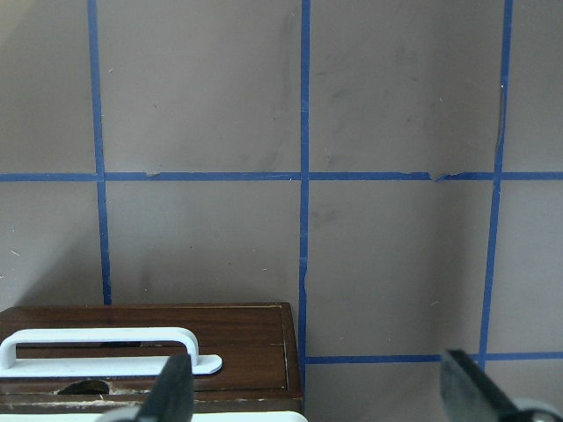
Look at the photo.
### Are my fingertips within 0.41 m of the white plastic bar handle seen at (134, 365)?
[A] Yes
[B] No
[A]

